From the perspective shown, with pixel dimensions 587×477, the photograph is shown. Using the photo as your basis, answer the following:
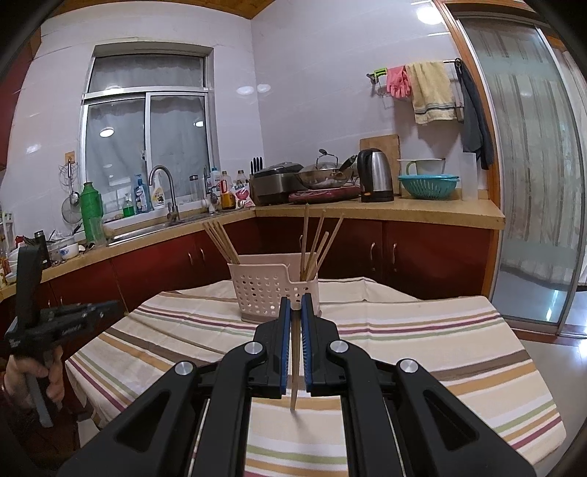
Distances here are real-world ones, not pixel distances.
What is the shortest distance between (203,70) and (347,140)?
153.2cm

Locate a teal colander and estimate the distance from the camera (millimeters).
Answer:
(427,185), 805 millimeters

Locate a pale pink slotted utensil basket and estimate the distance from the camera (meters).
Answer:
(264, 294), 0.459 meters

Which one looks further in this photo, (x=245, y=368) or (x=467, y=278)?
(x=467, y=278)

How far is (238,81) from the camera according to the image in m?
1.573

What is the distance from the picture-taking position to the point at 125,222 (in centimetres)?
114.2

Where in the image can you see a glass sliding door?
(532, 184)

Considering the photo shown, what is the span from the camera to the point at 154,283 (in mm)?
841

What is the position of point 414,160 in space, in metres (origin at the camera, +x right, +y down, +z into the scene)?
(0.550, -0.400, 0.884)

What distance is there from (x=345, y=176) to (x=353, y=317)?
83.5 centimetres

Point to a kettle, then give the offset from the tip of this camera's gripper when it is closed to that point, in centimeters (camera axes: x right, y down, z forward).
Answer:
(376,176), offset (33.0, -32.4, 71.5)

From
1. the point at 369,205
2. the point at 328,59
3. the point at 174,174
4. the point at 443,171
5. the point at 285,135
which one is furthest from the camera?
the point at 285,135

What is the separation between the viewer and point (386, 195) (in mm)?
866

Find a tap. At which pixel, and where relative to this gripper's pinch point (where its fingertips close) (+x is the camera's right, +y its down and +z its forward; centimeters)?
(172,194), offset (-78.2, -37.1, 112.1)

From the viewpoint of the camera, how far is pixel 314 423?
0.230 meters

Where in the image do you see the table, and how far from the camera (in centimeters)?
(422,330), 37.2 centimeters

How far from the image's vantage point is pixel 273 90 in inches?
62.41

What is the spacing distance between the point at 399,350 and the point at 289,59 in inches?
79.08

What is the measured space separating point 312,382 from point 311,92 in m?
1.743

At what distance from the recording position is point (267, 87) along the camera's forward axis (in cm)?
162.0

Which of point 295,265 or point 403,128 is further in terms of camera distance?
point 403,128

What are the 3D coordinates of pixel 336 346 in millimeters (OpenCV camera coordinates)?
(15, 37, 77)

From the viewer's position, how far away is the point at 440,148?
0.914 metres
